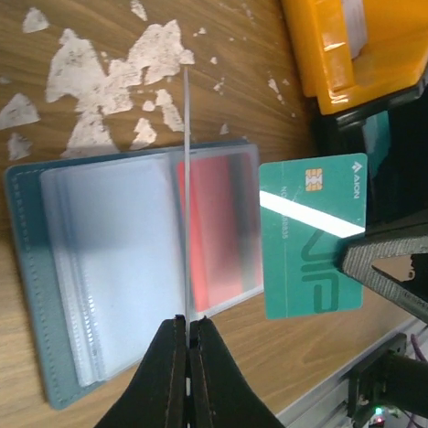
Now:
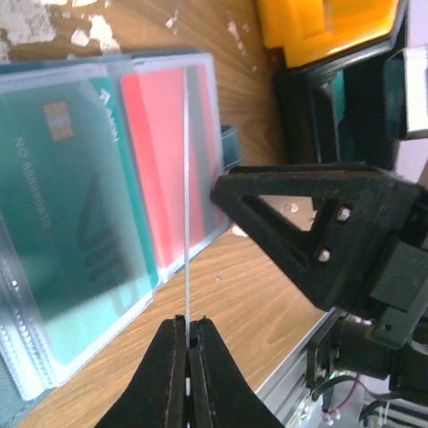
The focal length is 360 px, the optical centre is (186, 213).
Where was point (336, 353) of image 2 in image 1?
[381, 386]
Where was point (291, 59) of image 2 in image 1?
[324, 108]
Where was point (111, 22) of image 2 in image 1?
[170, 92]
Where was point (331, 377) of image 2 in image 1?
[378, 411]
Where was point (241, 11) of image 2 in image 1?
[281, 68]
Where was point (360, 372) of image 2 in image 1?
[408, 409]
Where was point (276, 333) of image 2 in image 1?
[313, 354]
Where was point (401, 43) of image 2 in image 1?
out of view
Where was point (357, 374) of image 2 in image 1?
[406, 412]
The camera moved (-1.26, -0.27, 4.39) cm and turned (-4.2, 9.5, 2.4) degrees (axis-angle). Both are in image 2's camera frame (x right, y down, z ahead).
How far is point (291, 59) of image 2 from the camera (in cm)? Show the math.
Same point in image 1: (324, 108)
Lens distortion: small
Without the rotation = (324, 108) rotated by (4.2, -9.5, -2.4) degrees = (257, 80)
Parallax in x = 257 - 291 = -34 px
Pixels from centre = 257 - 186 = 71 px
Depth = (focal length · move right - pixels from centre · move ahead) / parallax = (360 · (-1.26) - 71 · 4.39) / (-34) = (-453.6 - 311.69) / (-34) = -765.29 / (-34) = 22.5 cm
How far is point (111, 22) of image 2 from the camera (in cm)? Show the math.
Same point in image 1: (170, 92)
Lens distortion: small
Without the rotation = (170, 92) rotated by (4.2, -9.5, -2.4) degrees = (102, 61)
Parallax in y = 61 - 22 = 39 px
Pixels from centre = 61 - 213 = -152 px
Depth = (focal length · move down - pixels from centre · move ahead) / parallax = (360 · (-0.27) - (-152) · 4.39) / 39 = (-97.2 - (-667.28)) / 39 = 570.08 / 39 = 14.6 cm
